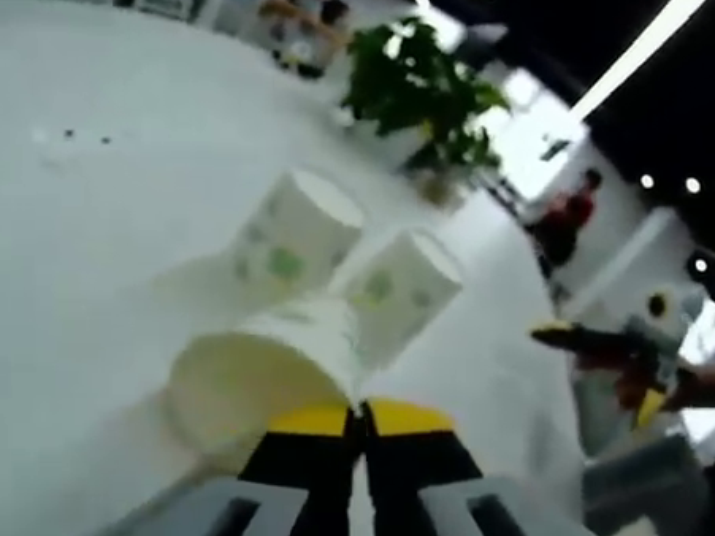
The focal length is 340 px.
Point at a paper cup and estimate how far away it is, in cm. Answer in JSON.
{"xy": [412, 278], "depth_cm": 19.9}
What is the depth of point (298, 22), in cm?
118.7
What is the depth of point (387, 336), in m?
0.22
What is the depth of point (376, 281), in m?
0.21
